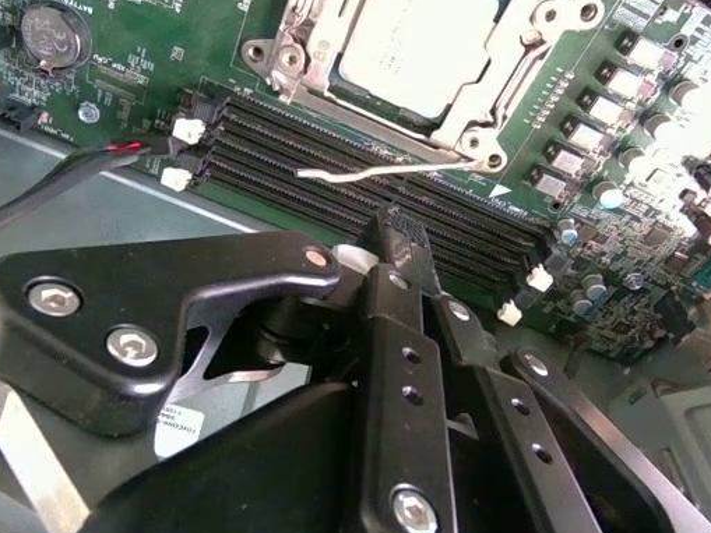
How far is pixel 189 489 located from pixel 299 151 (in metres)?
0.16

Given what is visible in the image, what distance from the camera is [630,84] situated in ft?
0.60

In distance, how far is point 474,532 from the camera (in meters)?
0.07

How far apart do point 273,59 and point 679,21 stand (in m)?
0.13

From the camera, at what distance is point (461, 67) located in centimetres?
18.3

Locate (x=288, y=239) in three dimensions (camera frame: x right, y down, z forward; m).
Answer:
(-0.014, -0.006, 0.118)

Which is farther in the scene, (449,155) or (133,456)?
(449,155)

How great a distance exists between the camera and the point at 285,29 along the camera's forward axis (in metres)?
0.18

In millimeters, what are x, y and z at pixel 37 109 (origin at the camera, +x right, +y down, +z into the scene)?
(-121, -60, 207)

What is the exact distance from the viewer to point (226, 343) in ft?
0.37

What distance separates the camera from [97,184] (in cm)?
20.8

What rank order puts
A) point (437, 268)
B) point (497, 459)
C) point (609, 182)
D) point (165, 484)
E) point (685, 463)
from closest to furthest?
point (165, 484)
point (497, 459)
point (685, 463)
point (609, 182)
point (437, 268)

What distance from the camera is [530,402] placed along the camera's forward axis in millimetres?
96

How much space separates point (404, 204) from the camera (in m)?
0.22

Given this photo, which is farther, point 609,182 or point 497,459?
point 609,182

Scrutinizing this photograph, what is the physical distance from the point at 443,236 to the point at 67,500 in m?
0.18

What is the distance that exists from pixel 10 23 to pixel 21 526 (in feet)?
0.56

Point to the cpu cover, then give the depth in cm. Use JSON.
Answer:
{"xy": [530, 35], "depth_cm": 18.0}
